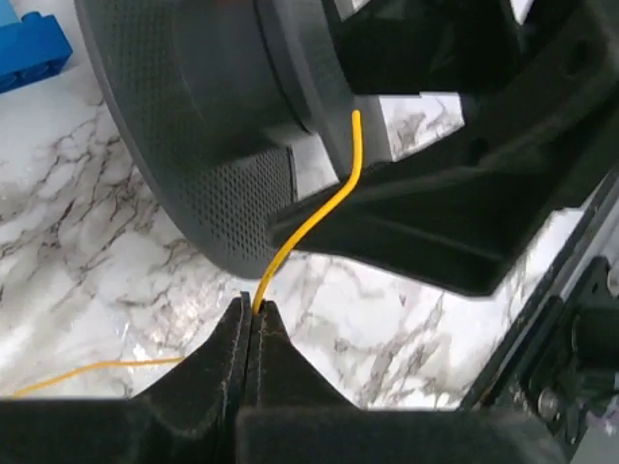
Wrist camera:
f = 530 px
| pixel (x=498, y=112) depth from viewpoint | 14.0 centimeters |
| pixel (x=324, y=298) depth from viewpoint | 36.4 centimeters |
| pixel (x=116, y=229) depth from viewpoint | 28.2 centimeters |
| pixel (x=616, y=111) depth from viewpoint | 11.6 centimeters |
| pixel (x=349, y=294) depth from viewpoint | 37.8 centimeters |
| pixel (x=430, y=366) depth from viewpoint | 42.3 centimeters |
